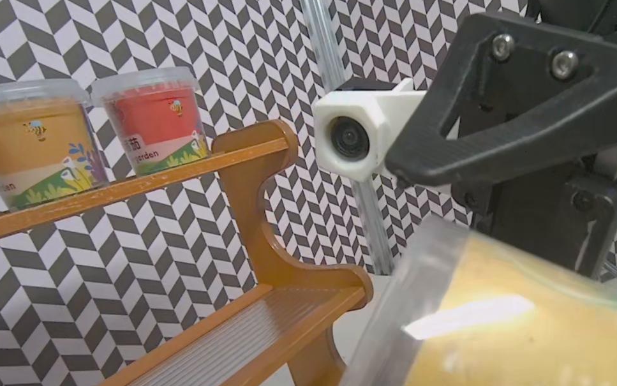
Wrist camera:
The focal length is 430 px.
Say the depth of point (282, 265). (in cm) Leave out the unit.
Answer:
42.9
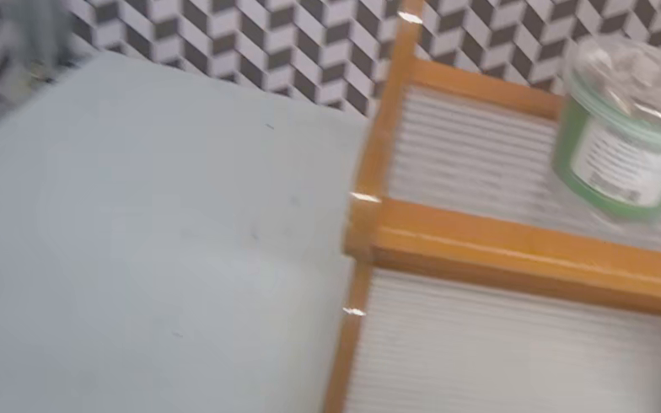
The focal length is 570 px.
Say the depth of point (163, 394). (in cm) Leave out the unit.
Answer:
36.1
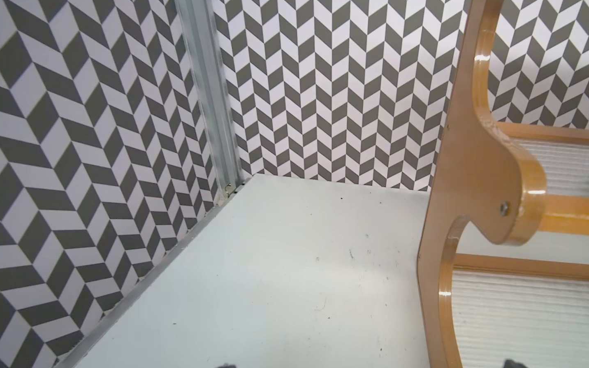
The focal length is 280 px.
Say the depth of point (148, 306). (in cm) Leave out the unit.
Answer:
30.1
